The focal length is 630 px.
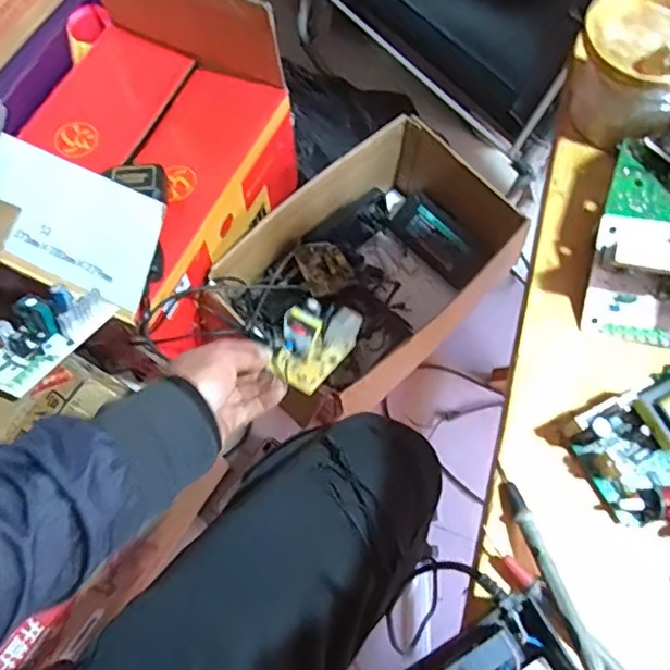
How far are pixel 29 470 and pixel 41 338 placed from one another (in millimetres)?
306

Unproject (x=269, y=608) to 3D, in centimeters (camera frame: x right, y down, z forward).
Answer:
(-4.8, 19.9, 45.5)

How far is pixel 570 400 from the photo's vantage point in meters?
0.40

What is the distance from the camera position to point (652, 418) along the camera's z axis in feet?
1.23

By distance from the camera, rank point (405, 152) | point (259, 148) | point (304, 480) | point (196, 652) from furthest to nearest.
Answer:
point (405, 152)
point (259, 148)
point (304, 480)
point (196, 652)

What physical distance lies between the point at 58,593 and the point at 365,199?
725 millimetres

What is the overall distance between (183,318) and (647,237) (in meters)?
0.59

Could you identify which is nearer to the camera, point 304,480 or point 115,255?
point 304,480

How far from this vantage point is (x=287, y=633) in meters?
0.45

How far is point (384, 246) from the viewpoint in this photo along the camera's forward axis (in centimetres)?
101.7

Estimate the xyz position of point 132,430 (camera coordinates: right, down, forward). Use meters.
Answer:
(-0.143, 0.067, 0.443)

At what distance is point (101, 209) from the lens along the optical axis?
0.72 m

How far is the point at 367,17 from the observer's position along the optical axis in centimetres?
100.6

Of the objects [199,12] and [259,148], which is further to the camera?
[259,148]

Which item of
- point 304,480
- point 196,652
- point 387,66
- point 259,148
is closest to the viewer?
point 196,652

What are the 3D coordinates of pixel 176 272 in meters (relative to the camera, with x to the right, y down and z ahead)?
(-0.192, -0.076, 0.760)

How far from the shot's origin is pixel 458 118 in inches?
43.62

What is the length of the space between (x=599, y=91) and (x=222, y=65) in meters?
0.48

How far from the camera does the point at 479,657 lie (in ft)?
0.98

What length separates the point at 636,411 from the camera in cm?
38.2

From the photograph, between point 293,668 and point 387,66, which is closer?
point 293,668

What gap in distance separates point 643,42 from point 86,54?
2.390 ft

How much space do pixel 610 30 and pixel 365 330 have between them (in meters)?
0.55
